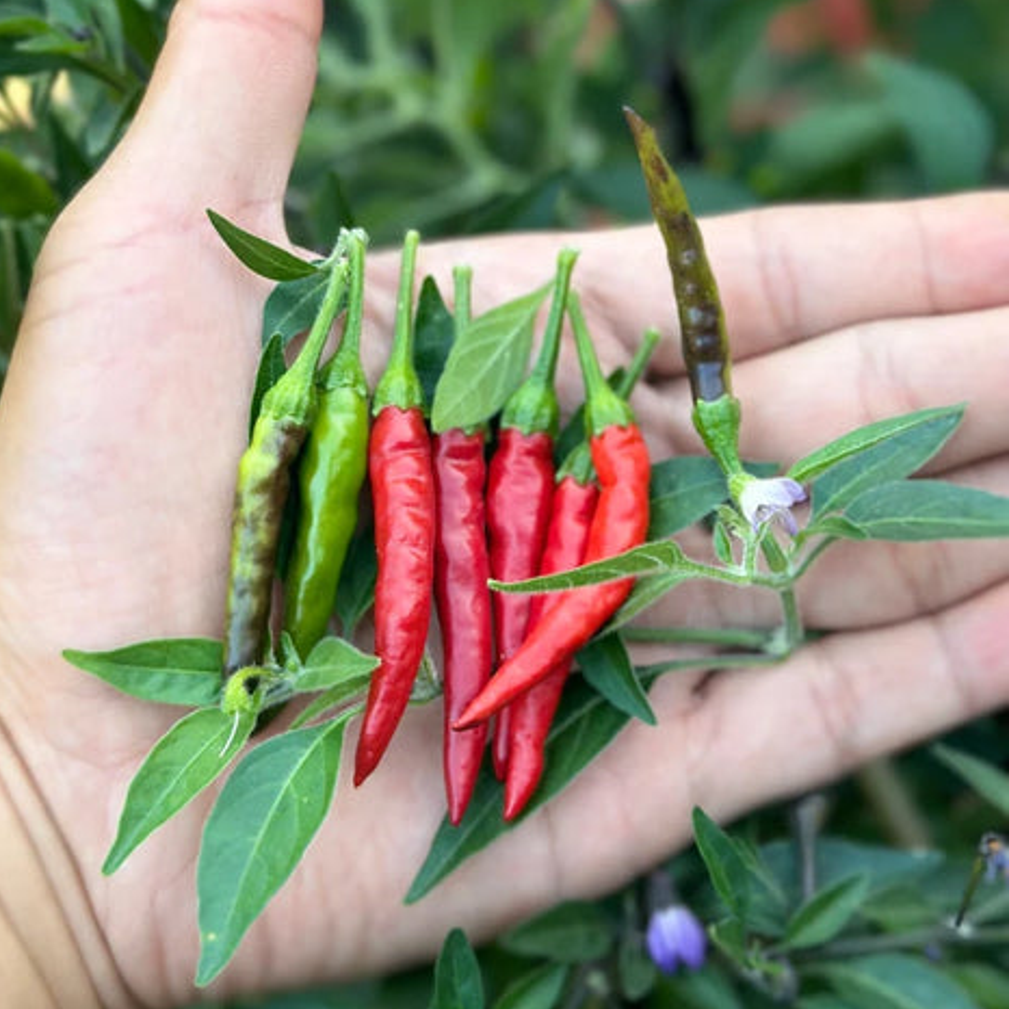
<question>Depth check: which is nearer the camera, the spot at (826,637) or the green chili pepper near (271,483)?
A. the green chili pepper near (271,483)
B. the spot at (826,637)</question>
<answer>A.</answer>
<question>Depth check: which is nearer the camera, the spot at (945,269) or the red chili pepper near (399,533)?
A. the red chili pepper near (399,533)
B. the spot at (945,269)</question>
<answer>A.</answer>
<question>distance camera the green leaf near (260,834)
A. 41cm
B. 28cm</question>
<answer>B.</answer>
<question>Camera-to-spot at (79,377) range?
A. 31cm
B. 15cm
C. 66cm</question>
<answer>A.</answer>
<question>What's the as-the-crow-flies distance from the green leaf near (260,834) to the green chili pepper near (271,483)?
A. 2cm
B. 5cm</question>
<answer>B.</answer>
